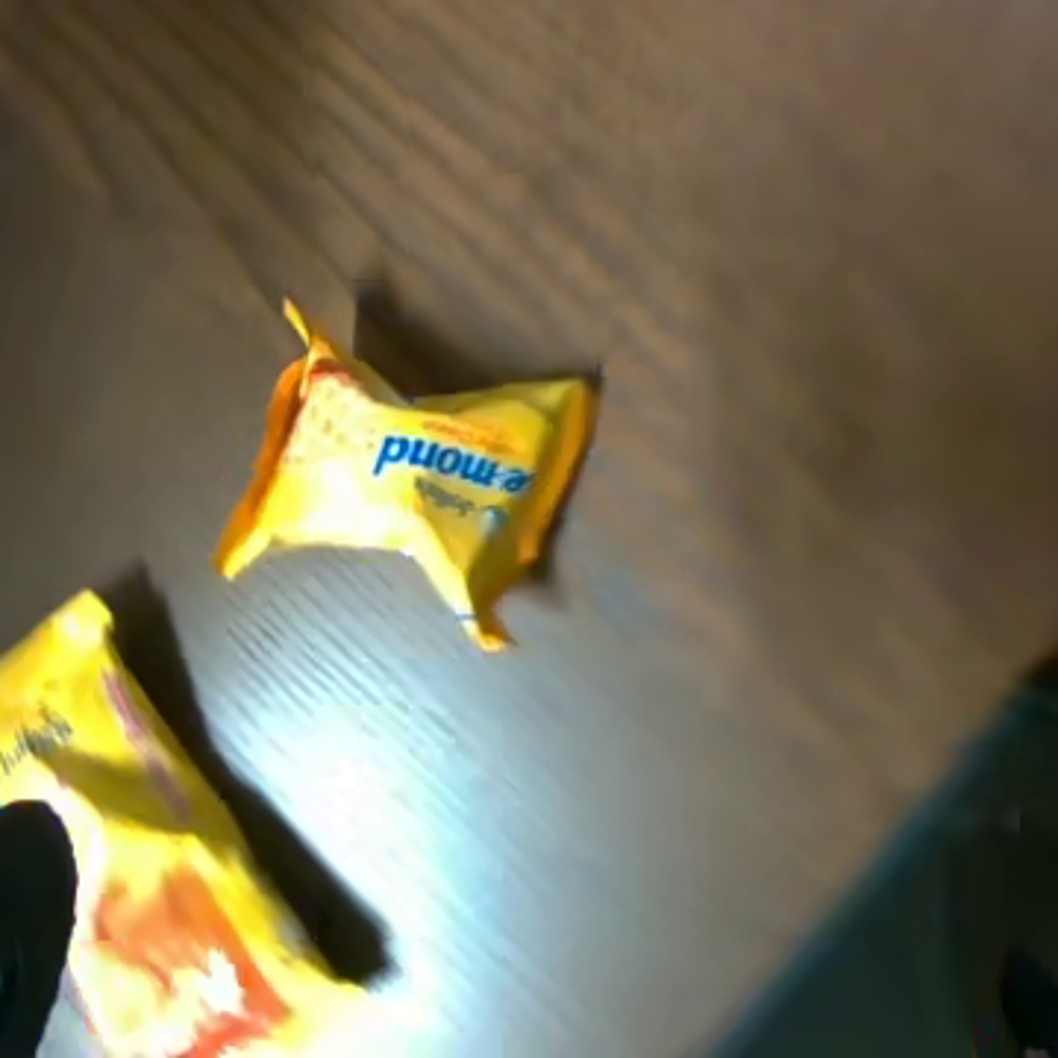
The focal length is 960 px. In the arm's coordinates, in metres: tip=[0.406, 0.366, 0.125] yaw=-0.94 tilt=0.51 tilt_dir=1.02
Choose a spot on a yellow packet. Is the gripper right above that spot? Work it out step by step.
Yellow packet: at (427, 480)
Going straight down, the gripper lands at: (612, 696)
Error right in the image ≈ -0.033 m
Error up in the image ≈ 0.048 m
Image right, in the arm's axes = (cos(yaw), sin(yaw)) = (cos(-0.94), sin(-0.94)) = (0.590, -0.808)
Image up, in the arm's axes = (-sin(yaw), cos(yaw)) = (0.808, 0.590)
Move = error right * image right + error up * image up = -0.033 * (0.590, -0.808) + 0.048 * (0.808, 0.590) = (0.019, 0.055) m
New position = tip + move = (0.406, 0.366) + (0.019, 0.055) = (0.425, 0.421) m
Length of the move = sqrt(0.019^2 + 0.055^2) = 0.058 m
Lined up (within 0.02 m)? 0.058 >= 0.02, so no
